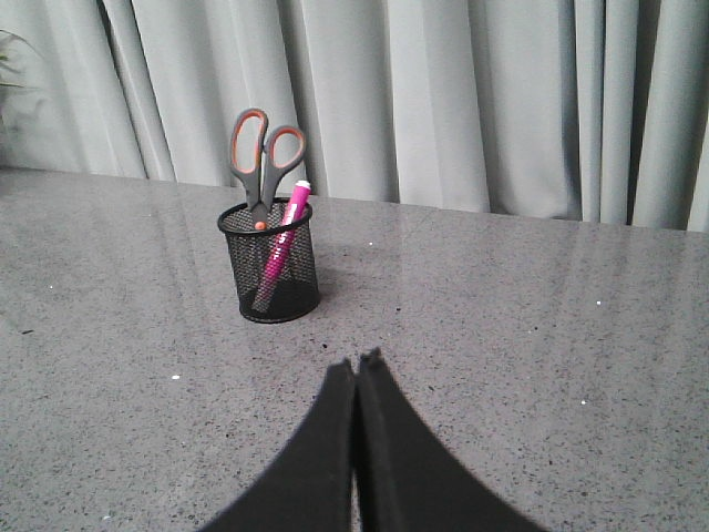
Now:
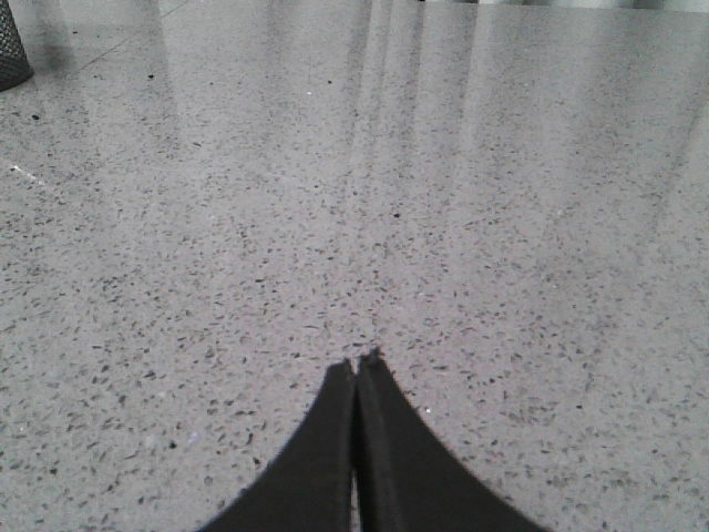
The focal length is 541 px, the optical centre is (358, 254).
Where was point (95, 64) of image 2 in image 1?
[360, 292]
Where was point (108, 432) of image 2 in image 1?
out of view
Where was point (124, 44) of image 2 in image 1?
[379, 271]
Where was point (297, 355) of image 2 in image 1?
out of view
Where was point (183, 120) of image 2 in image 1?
[421, 360]
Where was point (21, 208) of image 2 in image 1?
hidden
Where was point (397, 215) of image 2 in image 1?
[584, 495]
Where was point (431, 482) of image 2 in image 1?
on the gripper
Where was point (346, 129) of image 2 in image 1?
[547, 387]
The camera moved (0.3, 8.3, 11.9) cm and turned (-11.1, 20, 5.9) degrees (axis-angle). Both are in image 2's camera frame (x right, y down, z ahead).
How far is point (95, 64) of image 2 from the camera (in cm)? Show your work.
In image 1: (360, 292)
Lens distortion: small
With the camera's turn undone = (360, 292) rotated by (11.1, -20, -5.9) degrees = (161, 195)
Shift in y = 195 - 64 = 131 px
Pixels from centre = 195 - 254 = -59 px
Depth = (focal length × move down - pixels from centre × move ahead) / shift = (541 × 8.3 - (-59) × 11.9) / 131 = (4490.3 - (-702.1)) / 131 = 5192.4 / 131 = 39.6 cm
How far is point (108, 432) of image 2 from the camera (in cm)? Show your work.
In image 1: out of view, so can't triangulate
Depth ≈ 15.5 cm
